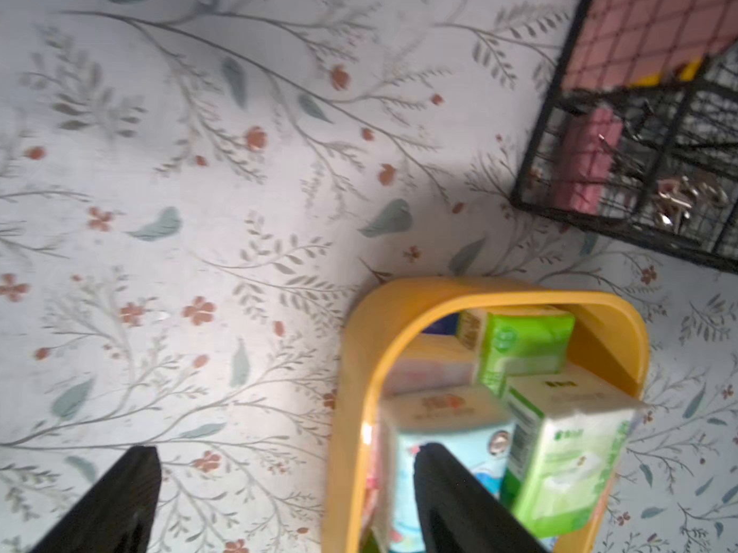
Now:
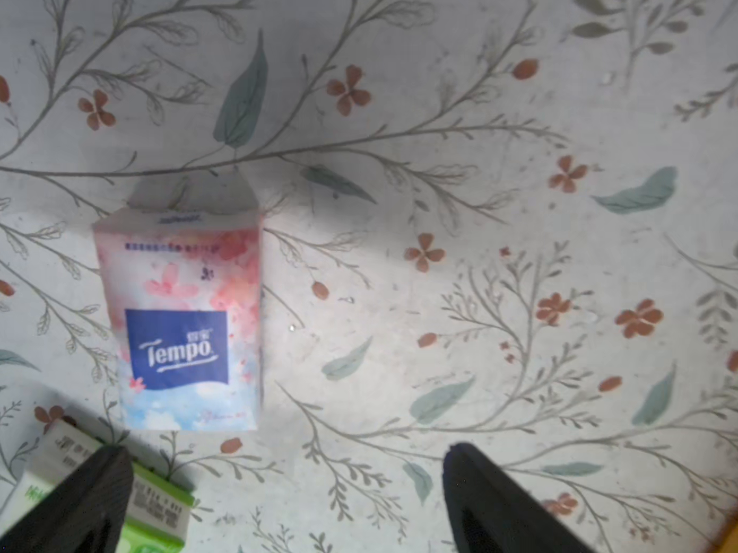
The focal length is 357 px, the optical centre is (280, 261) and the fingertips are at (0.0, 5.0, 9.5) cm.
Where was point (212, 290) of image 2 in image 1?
out of view
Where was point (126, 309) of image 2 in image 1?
out of view
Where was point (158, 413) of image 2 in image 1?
out of view
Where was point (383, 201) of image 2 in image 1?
out of view
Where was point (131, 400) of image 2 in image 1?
out of view
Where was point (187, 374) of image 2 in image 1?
out of view
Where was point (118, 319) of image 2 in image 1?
out of view
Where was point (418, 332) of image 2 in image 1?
[31, 348]
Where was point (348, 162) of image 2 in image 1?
out of view
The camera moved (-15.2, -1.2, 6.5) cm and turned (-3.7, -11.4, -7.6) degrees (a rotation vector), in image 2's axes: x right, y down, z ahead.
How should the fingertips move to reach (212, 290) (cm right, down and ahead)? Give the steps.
In image 1: out of view, so can't triangulate
Depth ≈ 11.2 cm
Right of the camera = (x - centre x) * depth / focal length = (212 - 280) * 11.2 / 357 = -2.1 cm
Down from the camera = (y - centre y) * depth / focal length = (290 - 261) * 11.2 / 357 = 0.9 cm
From the fingertips = (right, down, depth) - fingertips = (-2.1, 0.9, 11.2) - (0.0, 5.0, 9.5) = (-2.1, -4.1, 1.7) cm
Would the fingertips close on that exact spot? no
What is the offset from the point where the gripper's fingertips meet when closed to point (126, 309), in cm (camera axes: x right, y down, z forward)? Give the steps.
In image 1: out of view, so can't triangulate
Depth ≈ 11.4 cm
Right of the camera = (x - centre x) * depth / focal length = (126 - 280) * 11.4 / 357 = -4.9 cm
Down from the camera = (y - centre y) * depth / focal length = (309 - 261) * 11.4 / 357 = 1.5 cm
From the fingertips = (right, down, depth) - fingertips = (-4.9, 1.5, 11.4) - (0.0, 5.0, 9.5) = (-4.9, -3.5, 1.9) cm
Would the fingertips close on that exact spot? no
